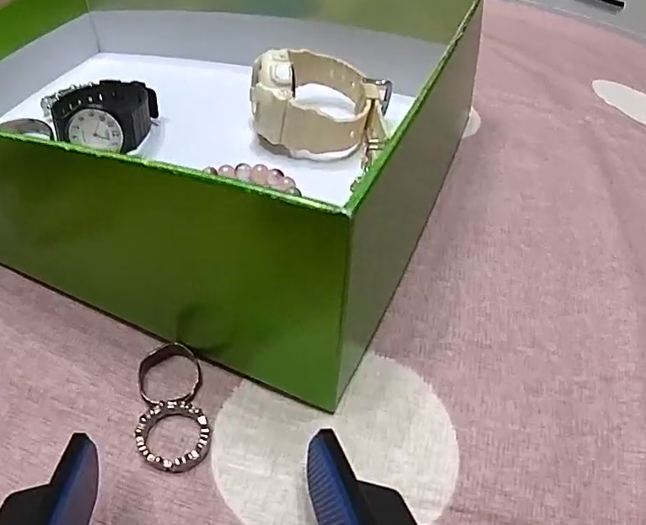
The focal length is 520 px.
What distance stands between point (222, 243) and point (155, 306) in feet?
0.154

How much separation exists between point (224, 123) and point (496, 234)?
147mm

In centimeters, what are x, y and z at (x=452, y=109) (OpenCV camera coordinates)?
(5.2, -5.9, 19.1)

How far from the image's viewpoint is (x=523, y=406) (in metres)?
0.153

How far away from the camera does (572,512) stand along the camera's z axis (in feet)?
0.418

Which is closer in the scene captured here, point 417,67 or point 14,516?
point 14,516

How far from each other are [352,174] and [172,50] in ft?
0.595

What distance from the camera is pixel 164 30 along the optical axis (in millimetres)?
316

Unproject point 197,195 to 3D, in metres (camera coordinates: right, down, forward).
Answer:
(-0.027, -0.015, 0.109)

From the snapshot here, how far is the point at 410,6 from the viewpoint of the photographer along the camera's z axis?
0.250 m

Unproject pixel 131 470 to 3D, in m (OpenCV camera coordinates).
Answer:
(-0.053, 0.059, 0.132)

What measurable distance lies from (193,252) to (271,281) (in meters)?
0.021

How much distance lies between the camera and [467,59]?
8.00 inches

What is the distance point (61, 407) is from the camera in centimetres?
14.5

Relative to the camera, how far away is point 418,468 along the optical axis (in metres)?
0.138

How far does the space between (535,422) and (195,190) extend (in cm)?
12.2

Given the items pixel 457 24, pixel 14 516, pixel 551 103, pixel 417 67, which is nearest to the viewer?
pixel 14 516

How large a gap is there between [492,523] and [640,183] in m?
0.212

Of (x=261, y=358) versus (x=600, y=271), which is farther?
(x=600, y=271)

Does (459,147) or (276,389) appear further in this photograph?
(459,147)

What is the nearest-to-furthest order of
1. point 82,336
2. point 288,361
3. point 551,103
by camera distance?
point 288,361 < point 82,336 < point 551,103

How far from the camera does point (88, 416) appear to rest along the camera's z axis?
143 mm

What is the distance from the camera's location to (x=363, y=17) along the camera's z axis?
265 millimetres
